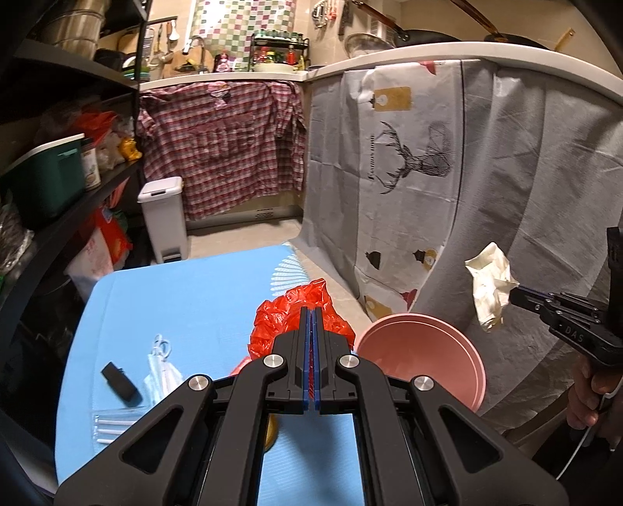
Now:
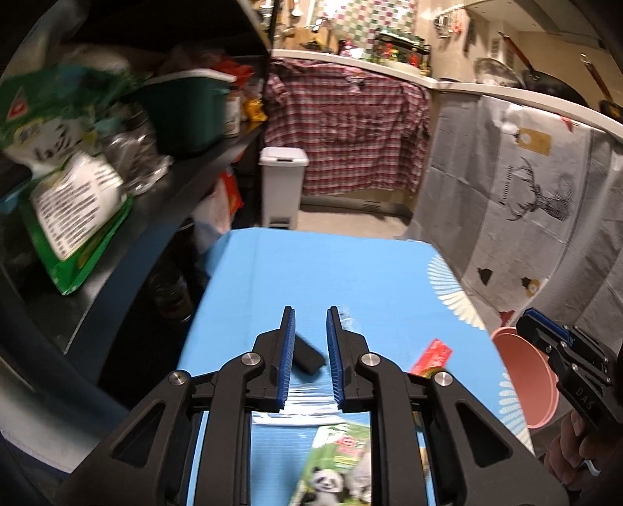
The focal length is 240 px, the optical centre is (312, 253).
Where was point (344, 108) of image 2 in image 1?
[212, 125]
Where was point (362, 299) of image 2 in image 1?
[186, 324]
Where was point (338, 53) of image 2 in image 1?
[213, 69]
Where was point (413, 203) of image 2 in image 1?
[302, 201]
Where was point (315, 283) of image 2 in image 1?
[148, 315]
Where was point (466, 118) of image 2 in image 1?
[332, 101]
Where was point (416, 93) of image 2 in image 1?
[284, 90]
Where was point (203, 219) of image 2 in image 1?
[78, 273]
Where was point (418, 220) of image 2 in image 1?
[308, 216]
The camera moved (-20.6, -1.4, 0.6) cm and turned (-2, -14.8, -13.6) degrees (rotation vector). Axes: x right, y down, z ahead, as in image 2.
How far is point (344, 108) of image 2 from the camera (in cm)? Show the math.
Same point in image 1: (212, 125)
Lens distortion: too large to triangulate
Depth by eye ≈ 96.1 cm
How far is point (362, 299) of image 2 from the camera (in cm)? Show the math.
Same point in image 1: (186, 324)
Lens distortion: too large to triangulate
Depth by eye ≈ 36.9 cm
